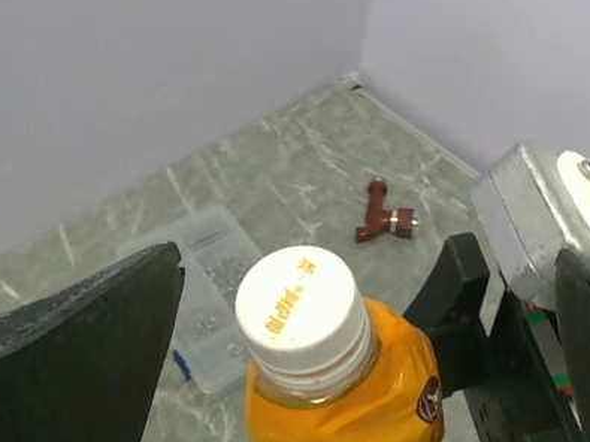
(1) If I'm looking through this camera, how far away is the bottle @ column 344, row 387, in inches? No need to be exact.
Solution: I'd estimate 6in.
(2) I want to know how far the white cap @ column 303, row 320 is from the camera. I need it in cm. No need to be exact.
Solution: It's roughly 15cm from the lens.
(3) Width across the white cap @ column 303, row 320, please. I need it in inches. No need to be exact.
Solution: Approximately 1in.
